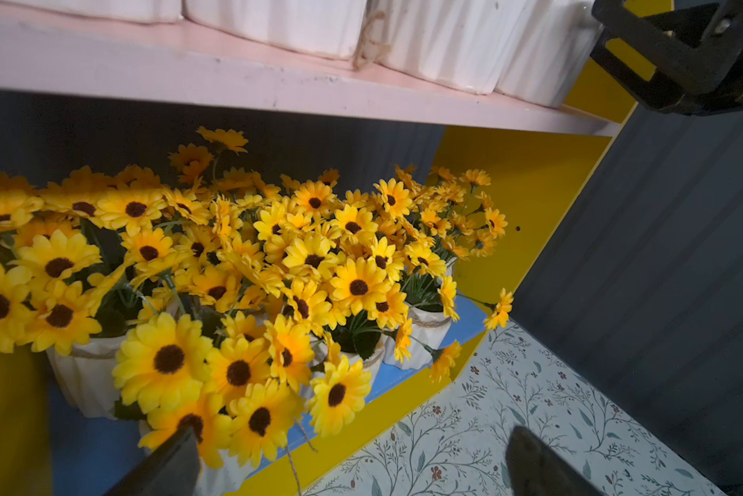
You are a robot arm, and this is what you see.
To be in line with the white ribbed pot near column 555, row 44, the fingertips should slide 136 millimetres to the right.
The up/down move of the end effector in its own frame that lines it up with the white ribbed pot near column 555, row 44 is 114 millimetres up.
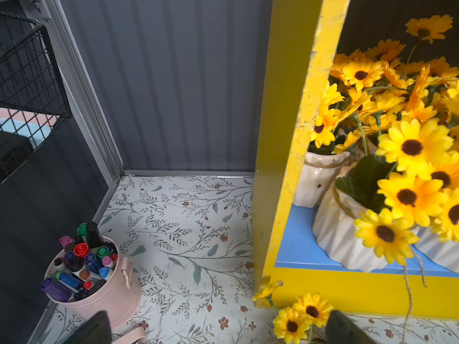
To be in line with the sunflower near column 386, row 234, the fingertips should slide 111 millimetres to the right.
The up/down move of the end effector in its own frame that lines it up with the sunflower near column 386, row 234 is 2 millimetres up.
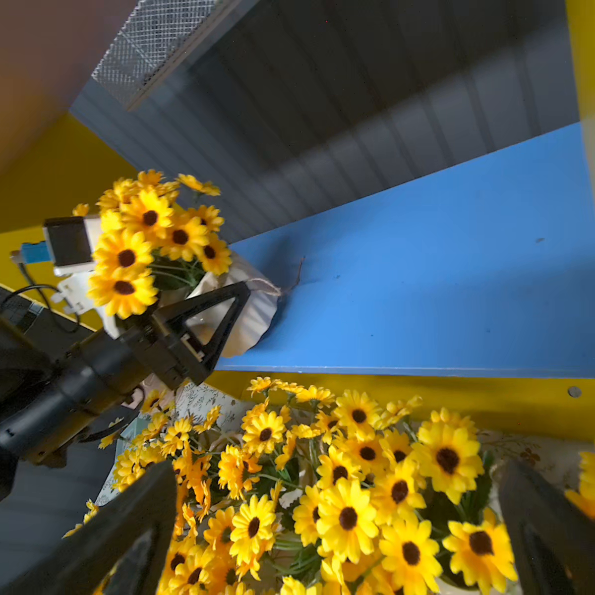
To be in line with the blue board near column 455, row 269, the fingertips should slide 88 millimetres to the right.
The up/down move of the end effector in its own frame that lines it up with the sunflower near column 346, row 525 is 117 millimetres down.
